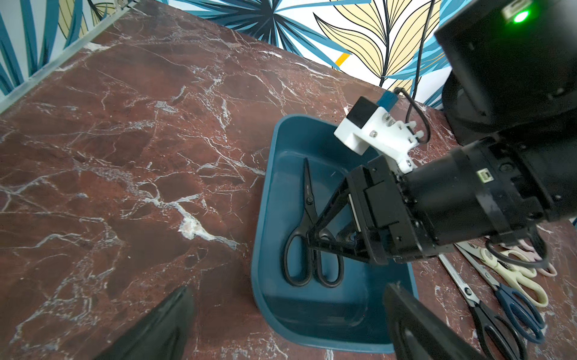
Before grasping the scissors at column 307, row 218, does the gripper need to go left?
Nope.
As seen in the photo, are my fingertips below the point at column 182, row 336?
Nope.
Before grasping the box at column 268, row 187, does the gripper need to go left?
Yep.
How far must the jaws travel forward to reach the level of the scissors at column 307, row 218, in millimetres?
Around 156 mm.
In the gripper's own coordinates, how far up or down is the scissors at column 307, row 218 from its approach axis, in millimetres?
Down by 78 mm.
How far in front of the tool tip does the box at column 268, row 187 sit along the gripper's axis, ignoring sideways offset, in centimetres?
Around 11.5 cm.
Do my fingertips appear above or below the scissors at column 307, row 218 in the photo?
Below.
